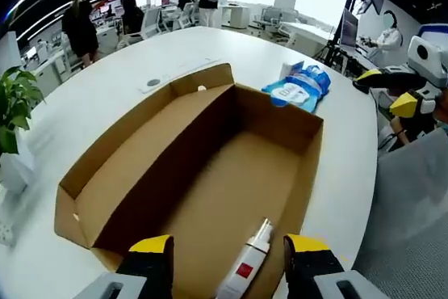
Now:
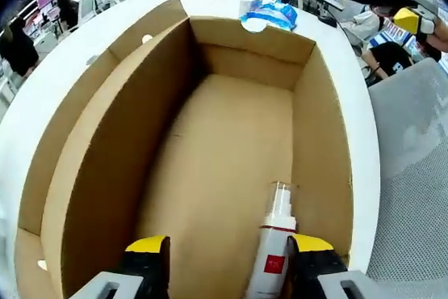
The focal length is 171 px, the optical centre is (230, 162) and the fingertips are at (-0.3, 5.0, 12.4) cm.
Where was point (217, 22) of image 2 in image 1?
[253, 93]
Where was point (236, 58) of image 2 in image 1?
[265, 122]
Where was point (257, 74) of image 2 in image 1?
[278, 137]
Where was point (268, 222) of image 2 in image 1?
[250, 242]
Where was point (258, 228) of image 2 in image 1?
[243, 247]
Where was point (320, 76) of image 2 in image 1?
[316, 150]
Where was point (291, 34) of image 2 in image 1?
[306, 112]
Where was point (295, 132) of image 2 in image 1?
[292, 188]
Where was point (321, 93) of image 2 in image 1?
[311, 163]
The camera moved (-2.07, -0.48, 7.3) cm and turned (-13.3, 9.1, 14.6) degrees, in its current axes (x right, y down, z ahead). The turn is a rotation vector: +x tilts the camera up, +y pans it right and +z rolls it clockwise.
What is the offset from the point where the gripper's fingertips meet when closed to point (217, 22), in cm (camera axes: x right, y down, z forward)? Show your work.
Same point in image 1: (253, 93)
Lens distortion: too large to triangulate
Estimated depth ≈ 14.2 cm
Right of the camera ≈ -1.4 cm
Down from the camera ≈ -15.6 cm
Offset = (right, down, depth) − fingertips = (-1.4, -15.6, 14.2) − (-0.3, 5.0, 12.4) = (-1.1, -20.6, 1.8) cm
If I closed now, would that point be between the fingertips? no
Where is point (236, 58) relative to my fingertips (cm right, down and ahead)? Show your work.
Same point in image 1: (265, 122)
Lens distortion: too large to triangulate
Estimated depth ≈ 18.9 cm
Right of the camera ≈ 0.8 cm
Down from the camera ≈ -13.3 cm
Offset = (right, down, depth) − fingertips = (0.8, -13.3, 18.9) − (-0.3, 5.0, 12.4) = (1.1, -18.3, 6.5) cm
If I closed now, would that point be between the fingertips? no
